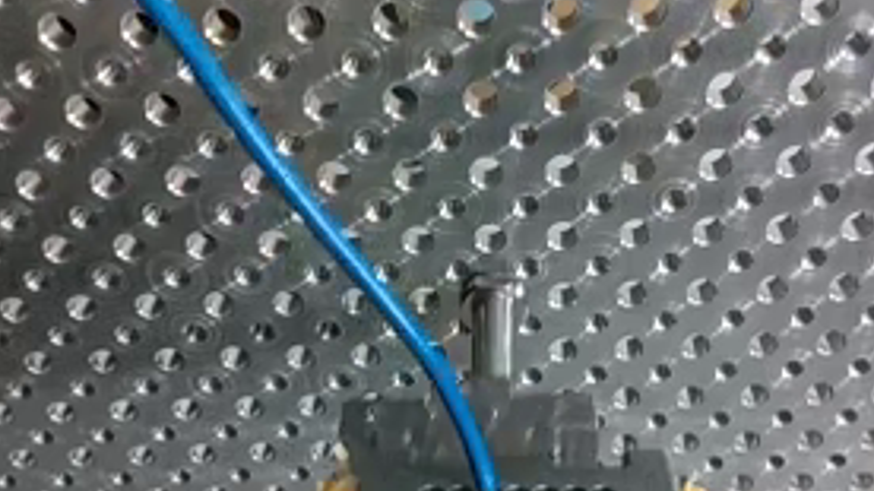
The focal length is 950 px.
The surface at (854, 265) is 0.0 cm above the tabletop.
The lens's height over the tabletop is 22.9 cm.
